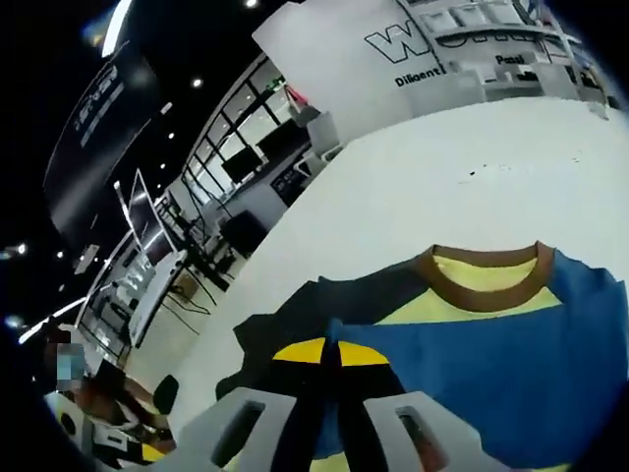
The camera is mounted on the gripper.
depth of the spot at pixel (325, 122)
Answer: ~1.77 metres
Find the distance between the spot at pixel (416, 152) and the camera.
Answer: ~0.43 metres
If I'm looking through this camera, how far away is the spot at pixel (465, 294)?
Answer: ~0.14 metres
How far are the spot at pixel (465, 294) and the spot at pixel (395, 74) from each other?
Answer: ~2.51 metres
